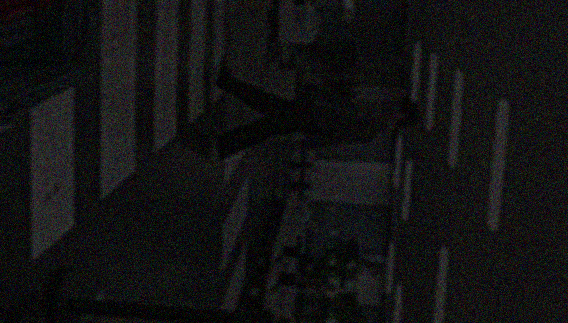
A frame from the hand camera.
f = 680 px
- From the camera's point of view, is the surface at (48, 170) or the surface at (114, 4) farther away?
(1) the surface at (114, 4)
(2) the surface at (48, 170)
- 1
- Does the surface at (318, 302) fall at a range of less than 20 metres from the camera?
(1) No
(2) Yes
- 2
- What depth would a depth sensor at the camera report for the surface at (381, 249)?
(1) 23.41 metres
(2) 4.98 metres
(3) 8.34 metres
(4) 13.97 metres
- 4
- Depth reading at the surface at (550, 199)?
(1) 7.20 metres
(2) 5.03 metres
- 2
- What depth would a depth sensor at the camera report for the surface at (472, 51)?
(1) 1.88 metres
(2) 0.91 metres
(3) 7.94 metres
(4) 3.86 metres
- 3
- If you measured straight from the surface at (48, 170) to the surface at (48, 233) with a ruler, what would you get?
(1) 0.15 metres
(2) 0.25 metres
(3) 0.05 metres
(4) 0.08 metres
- 2
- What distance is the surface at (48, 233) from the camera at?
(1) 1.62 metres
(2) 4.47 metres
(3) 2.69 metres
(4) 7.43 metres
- 3
